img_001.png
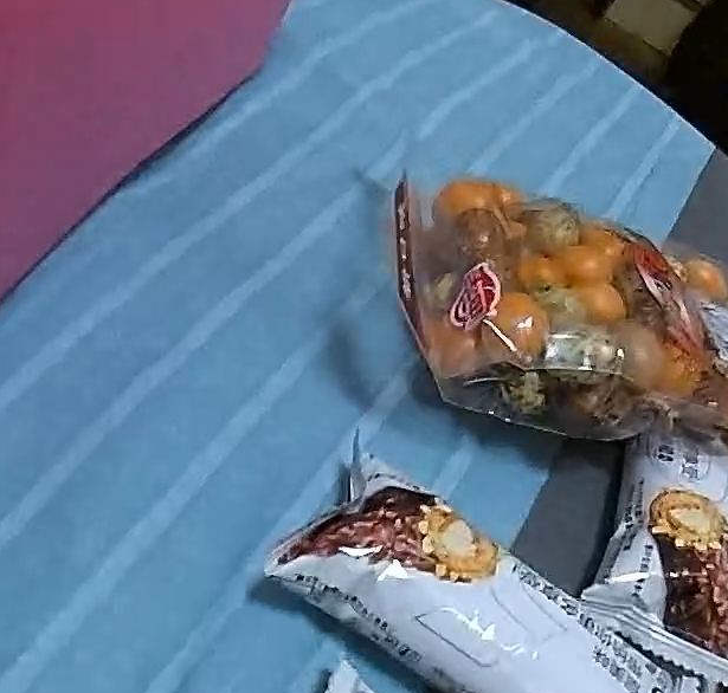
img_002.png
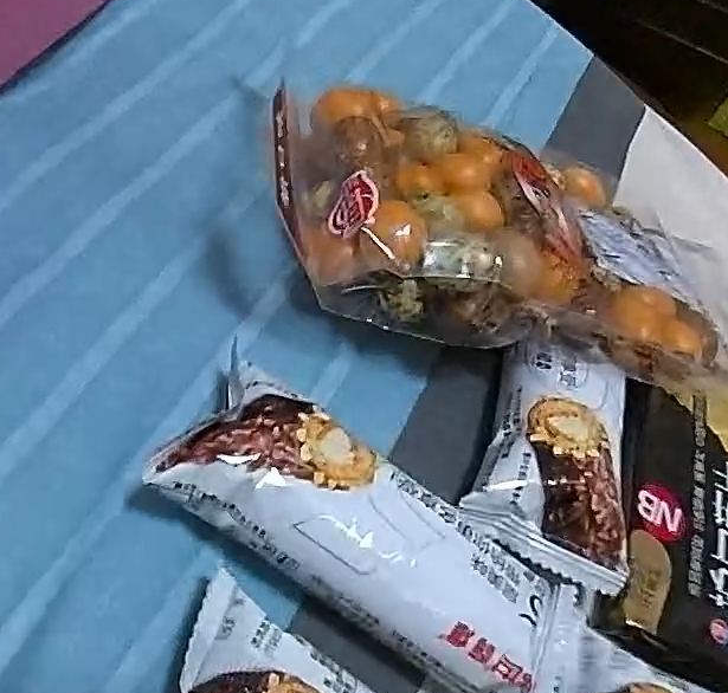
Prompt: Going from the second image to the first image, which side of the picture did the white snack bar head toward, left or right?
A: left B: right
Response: B

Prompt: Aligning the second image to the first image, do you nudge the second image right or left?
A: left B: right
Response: B

